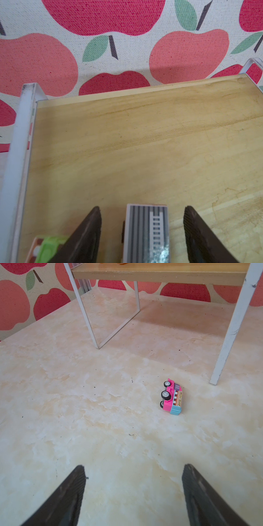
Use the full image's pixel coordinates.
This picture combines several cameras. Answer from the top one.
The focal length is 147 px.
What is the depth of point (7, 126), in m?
0.39
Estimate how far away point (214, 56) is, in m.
0.34
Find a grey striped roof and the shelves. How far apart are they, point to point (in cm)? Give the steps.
Grey striped roof: pixel (148, 230), depth ≈ 8.0 cm
Shelves: pixel (164, 136), depth ≈ 15.6 cm
Gap in the image plane ≈ 4.8 cm
Depth gap = 15.6 − 8.0 = 7.6 cm
Straight-line distance = √(gap in the image plane² + depth gap²) = √(4.8² + 7.6²) = 9.0 cm
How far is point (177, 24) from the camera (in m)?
0.27
